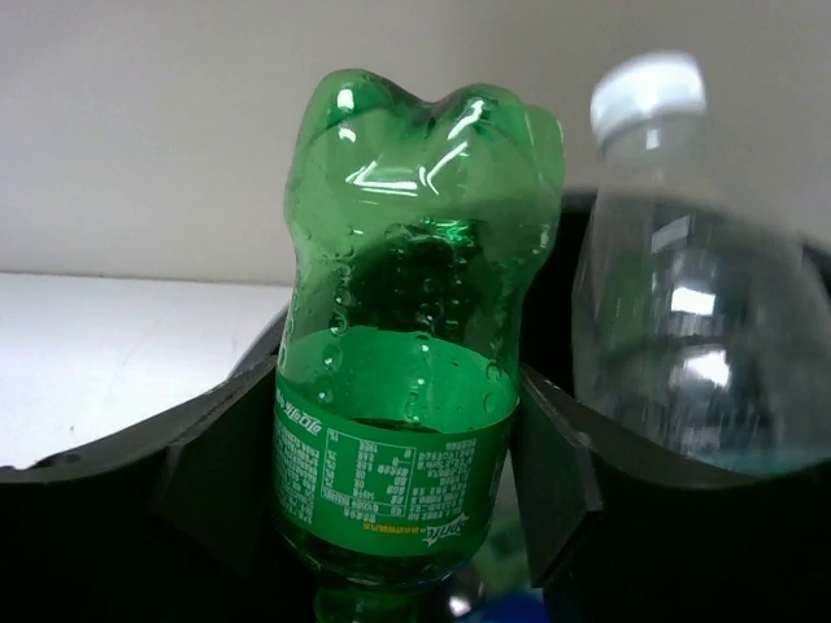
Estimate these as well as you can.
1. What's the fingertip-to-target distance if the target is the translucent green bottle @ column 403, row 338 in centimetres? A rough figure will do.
5cm.
